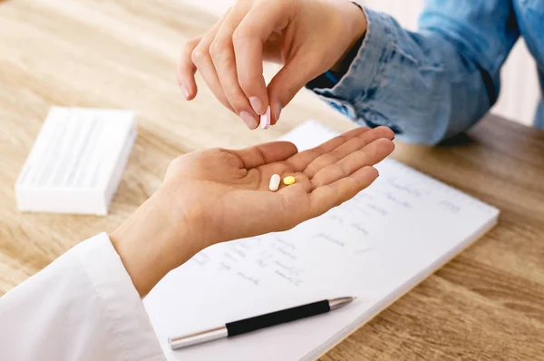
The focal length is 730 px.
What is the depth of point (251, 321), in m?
0.716
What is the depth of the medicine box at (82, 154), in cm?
92.2
